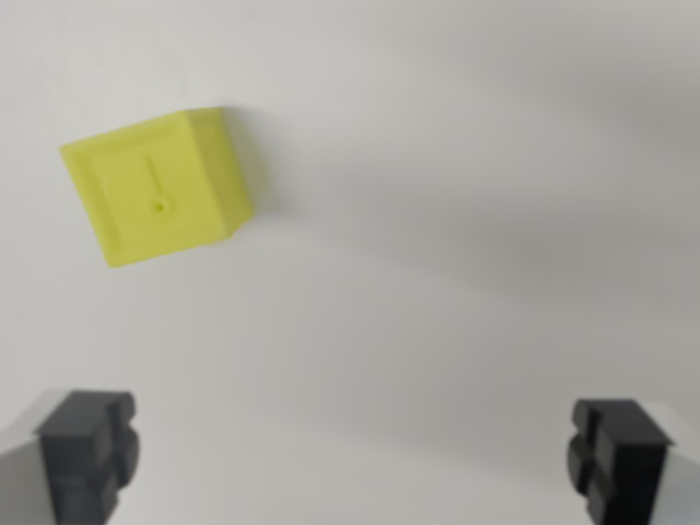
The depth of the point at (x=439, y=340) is 0.30 m.
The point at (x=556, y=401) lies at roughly 0.31 m from the camera.
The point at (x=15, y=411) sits 0.31 m from the camera.
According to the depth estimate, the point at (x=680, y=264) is 0.29 m from the camera.
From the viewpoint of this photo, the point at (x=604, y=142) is 0.27 m away.
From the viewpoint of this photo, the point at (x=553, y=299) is 0.30 m away.
